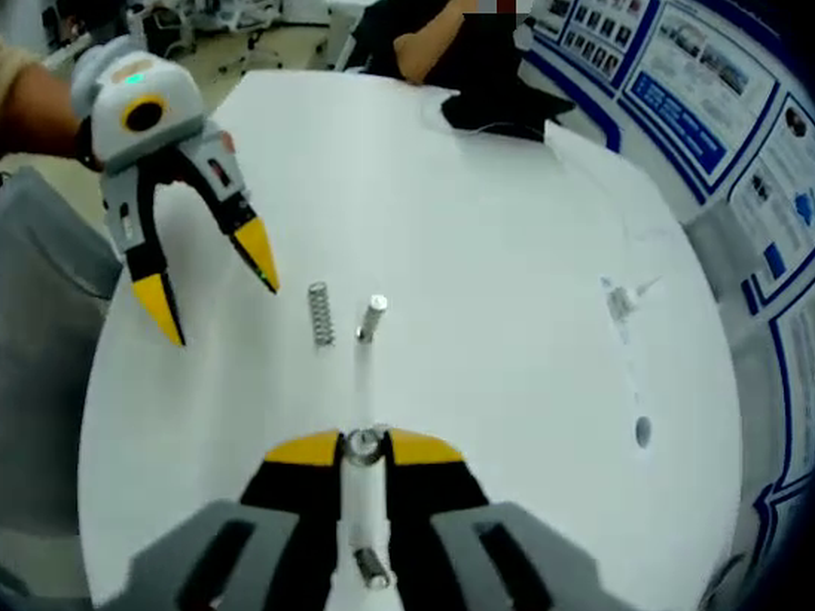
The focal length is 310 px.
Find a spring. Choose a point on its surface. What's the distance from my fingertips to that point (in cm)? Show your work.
Where the fingertips would meet: at (374, 426), depth ≈ 12.5 cm
Spring: at (319, 302), depth ≈ 26.2 cm
Forward = object depth − fingertip depth = 26.2 − 12.5 = 13.7 cm
Right of the fingertips ≈ -4.3 cm
Down from the fingertips ≈ -4.6 cm
Distance = √(forward² + right² + down²) = √(13.7² + (-4.3)² + (-4.6)²) = 15.1 cm
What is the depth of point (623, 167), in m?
0.60
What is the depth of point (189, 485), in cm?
17.1
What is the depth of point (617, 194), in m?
0.50
